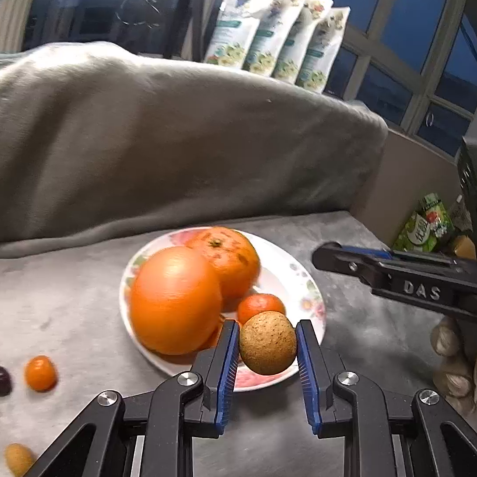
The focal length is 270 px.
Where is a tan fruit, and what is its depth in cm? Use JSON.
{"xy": [267, 339], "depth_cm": 10.9}
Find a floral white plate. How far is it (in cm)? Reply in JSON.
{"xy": [284, 278], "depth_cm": 27.5}
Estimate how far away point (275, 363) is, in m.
0.108
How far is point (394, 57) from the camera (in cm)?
114.7
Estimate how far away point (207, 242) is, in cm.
22.3
